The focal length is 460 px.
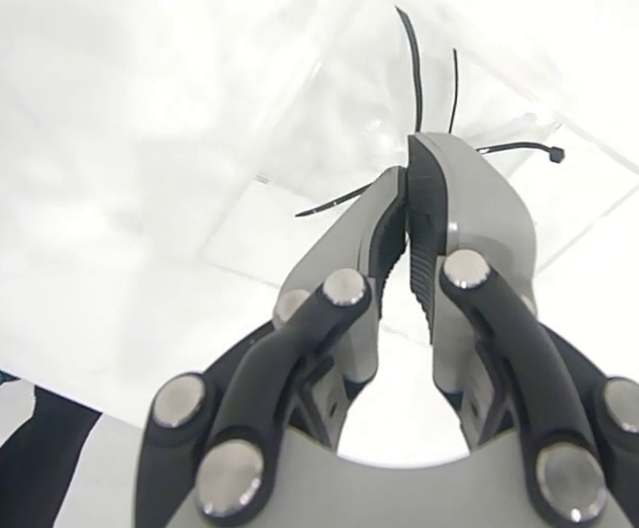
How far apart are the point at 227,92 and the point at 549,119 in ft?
0.366

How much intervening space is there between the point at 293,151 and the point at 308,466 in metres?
0.114

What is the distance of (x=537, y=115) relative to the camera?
141 mm

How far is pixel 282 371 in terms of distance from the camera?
79 millimetres

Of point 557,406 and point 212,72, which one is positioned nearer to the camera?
point 557,406

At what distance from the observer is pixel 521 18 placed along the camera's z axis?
0.117 meters

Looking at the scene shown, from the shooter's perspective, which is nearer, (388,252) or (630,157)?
(388,252)

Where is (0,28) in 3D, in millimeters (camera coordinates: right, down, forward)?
(-93, -71, 142)

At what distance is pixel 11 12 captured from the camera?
5.41 inches

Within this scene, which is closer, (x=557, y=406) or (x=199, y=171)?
(x=557, y=406)

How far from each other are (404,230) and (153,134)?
3.99 inches

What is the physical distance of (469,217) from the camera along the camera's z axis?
0.282ft

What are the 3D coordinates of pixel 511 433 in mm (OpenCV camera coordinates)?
(27, 23, 66)

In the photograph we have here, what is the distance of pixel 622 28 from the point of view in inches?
4.51

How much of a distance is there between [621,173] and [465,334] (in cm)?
12.6

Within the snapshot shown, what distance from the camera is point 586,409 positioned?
0.221 ft

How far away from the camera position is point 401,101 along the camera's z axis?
0.470ft
